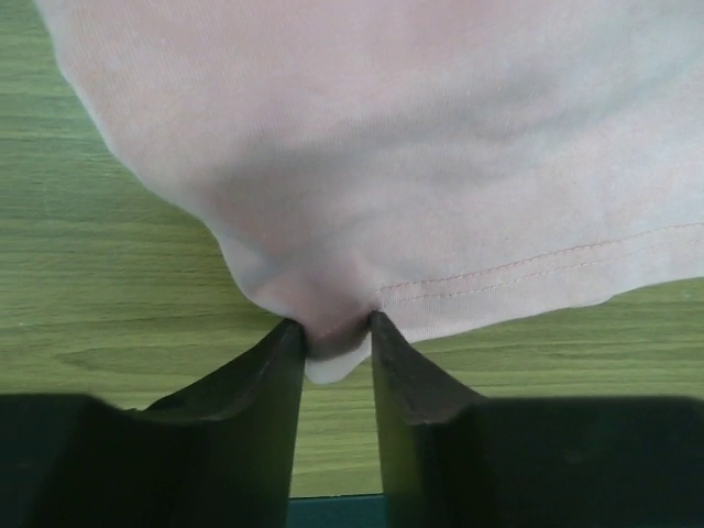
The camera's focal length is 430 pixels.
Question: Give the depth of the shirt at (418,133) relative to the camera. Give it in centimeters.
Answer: 10.6 centimeters.

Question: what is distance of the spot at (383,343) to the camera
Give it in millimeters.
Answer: Roughly 112 millimeters from the viewpoint.

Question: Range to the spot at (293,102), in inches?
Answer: I'd say 3.8 inches.

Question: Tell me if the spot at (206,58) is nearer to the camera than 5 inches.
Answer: Yes

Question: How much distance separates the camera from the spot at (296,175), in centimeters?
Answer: The spot at (296,175) sits about 10.9 centimeters away.

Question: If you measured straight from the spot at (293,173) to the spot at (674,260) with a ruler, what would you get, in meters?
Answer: The distance is about 0.135 meters.

